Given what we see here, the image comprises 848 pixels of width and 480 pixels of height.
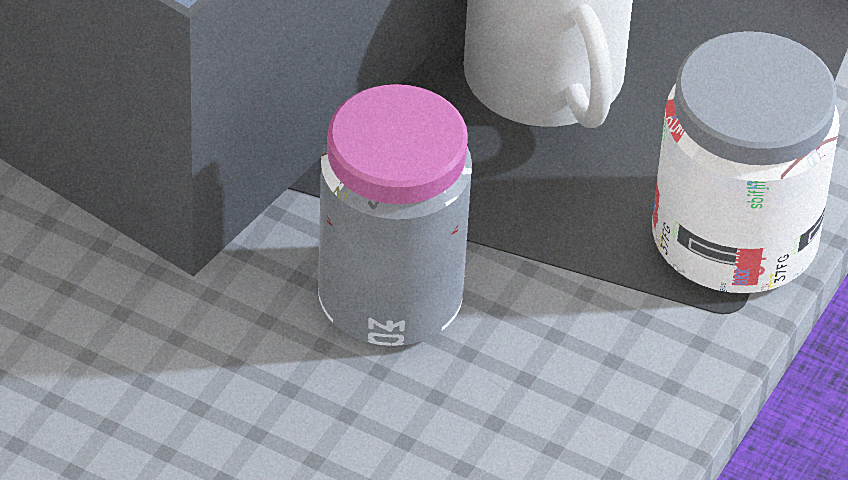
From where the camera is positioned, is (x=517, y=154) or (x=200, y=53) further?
(x=517, y=154)

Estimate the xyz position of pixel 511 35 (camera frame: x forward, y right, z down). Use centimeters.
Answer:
(180.3, 4.1, -9.6)

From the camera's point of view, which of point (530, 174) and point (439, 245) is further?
point (530, 174)

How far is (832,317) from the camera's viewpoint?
2930 millimetres

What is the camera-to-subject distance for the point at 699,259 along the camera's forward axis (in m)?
1.761

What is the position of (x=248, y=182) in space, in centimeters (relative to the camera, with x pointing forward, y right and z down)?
(177.2, -8.1, -2.7)

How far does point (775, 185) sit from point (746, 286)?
69 millimetres

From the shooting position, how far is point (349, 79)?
5.933 feet

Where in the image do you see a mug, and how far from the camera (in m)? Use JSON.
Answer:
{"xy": [547, 58], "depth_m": 1.807}

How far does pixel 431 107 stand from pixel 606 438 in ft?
0.554

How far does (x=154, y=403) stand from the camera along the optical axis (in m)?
1.724

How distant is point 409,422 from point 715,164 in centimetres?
17.9

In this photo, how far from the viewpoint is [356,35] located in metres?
1.791

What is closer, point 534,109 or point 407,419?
point 407,419

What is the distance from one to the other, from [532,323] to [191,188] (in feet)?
0.557

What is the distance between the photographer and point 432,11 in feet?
6.066

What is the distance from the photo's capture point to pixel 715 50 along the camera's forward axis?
1.737 metres

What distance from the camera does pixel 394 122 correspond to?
1688 mm
